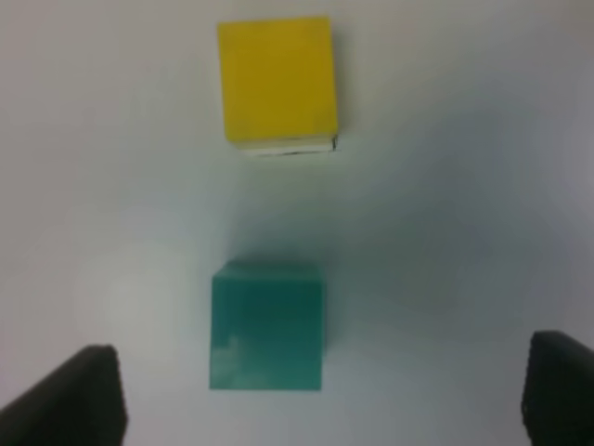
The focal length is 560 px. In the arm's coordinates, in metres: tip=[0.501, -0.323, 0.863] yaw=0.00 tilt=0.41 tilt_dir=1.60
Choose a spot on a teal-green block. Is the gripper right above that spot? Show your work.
Teal-green block: pixel (265, 324)
Where the gripper would land: (310, 318)
Offset right in the image ≈ -0.015 m
Offset up in the image ≈ -0.002 m
Image right, in the arm's axes = (cos(yaw), sin(yaw)) = (cos(0.00), sin(0.00)) = (1.000, 0.000)
Image up, in the arm's axes = (-sin(yaw), cos(yaw)) = (0.000, 1.000)
Move = offset right * image right + offset up * image up = -0.015 * (1.000, 0.000) + (-0.002) * (0.000, 1.000) = (-0.015, -0.002) m
New position = tip + move = (0.501, -0.323) + (-0.015, -0.002) = (0.486, -0.325) m
Distance to move = sqrt((-0.015)^2 + (-0.002)^2) = 0.015 m
Lined up (within 0.02 m)? 0.015 < 0.02, so yes
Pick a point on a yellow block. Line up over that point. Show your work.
Yellow block: pixel (277, 82)
Where the gripper would land: (310, 318)
Offset right in the image ≈ -0.011 m
Offset up in the image ≈ 0.082 m
Image right, in the arm's axes = (cos(yaw), sin(yaw)) = (cos(0.00), sin(0.00)) = (1.000, 0.000)
Image up, in the arm's axes = (-sin(yaw), cos(yaw)) = (0.000, 1.000)
Move = offset right * image right + offset up * image up = -0.011 * (1.000, 0.000) + 0.082 * (0.000, 1.000) = (-0.011, 0.082) m
New position = tip + move = (0.501, -0.323) + (-0.011, 0.082) = (0.490, -0.241) m
Distance to move = sqrt((-0.011)^2 + 0.082^2) = 0.083 m
Lined up to begin with (within 0.02 m)? 0.083 >= 0.02, so no
